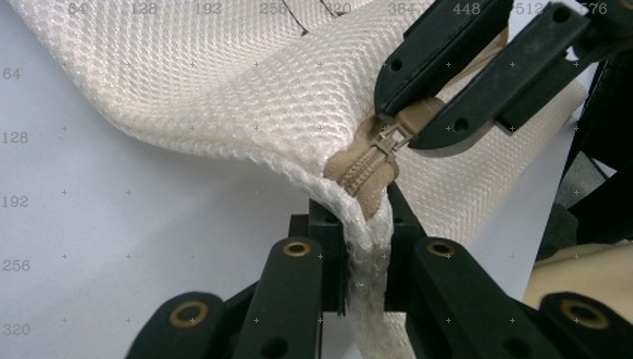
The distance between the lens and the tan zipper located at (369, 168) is 7.4 cm.
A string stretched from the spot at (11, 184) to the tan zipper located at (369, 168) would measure 11.7 cm.
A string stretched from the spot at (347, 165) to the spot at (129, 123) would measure 6.9 cm.
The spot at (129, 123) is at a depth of 9.7 cm.
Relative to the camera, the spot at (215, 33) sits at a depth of 15.8 cm.
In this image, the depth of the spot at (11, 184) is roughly 10.6 cm.
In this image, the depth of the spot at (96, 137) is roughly 12.3 cm.
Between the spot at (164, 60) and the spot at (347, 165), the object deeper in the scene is the spot at (164, 60).
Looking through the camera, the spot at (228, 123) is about 8.0 cm away.
